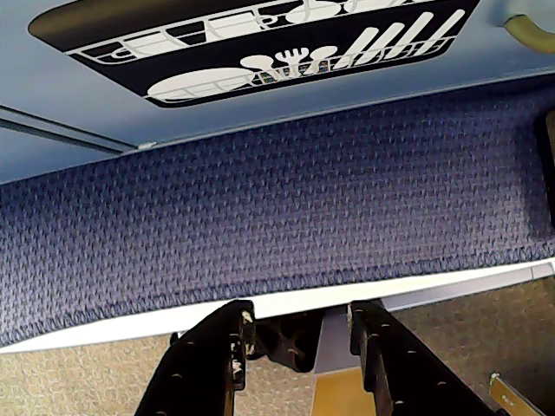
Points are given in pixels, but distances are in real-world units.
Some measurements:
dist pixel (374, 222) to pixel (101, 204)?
0.133 metres
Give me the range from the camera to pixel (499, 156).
0.266 metres
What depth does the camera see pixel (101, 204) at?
0.275 metres
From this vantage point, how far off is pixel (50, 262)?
0.280 metres
